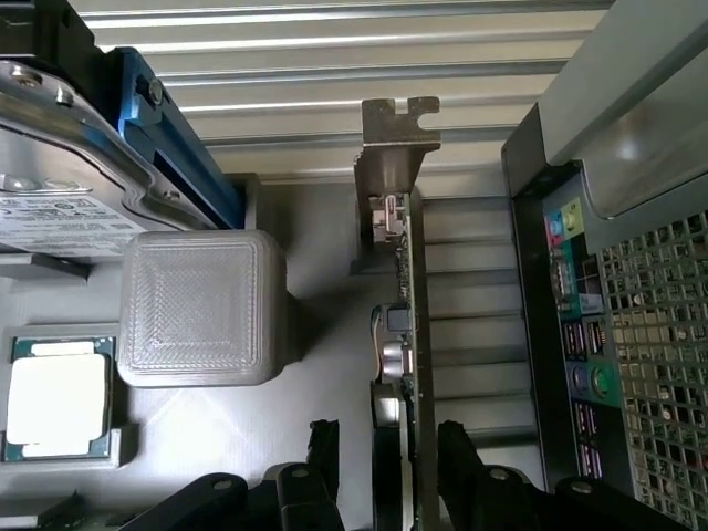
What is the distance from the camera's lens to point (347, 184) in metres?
0.230

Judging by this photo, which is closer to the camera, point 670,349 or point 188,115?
point 670,349

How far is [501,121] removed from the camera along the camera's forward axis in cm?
24.1

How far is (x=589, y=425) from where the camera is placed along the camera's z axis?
0.184 meters

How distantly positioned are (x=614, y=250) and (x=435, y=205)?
0.306 feet

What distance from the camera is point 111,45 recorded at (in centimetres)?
24.9

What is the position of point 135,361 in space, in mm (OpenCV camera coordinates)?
(-38, 16, 76)

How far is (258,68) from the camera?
247 millimetres

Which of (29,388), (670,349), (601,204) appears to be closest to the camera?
(670,349)

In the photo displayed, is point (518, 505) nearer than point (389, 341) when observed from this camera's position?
Yes

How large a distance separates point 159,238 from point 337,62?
8.04 inches

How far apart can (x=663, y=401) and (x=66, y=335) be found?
243 mm

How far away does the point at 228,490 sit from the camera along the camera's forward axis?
89 millimetres

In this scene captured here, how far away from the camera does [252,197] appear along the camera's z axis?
18.7 cm

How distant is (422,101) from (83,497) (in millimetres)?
224

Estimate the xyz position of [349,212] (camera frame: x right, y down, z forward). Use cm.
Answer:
(-0.2, -3.0, 22.7)

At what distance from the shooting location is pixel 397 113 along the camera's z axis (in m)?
0.106
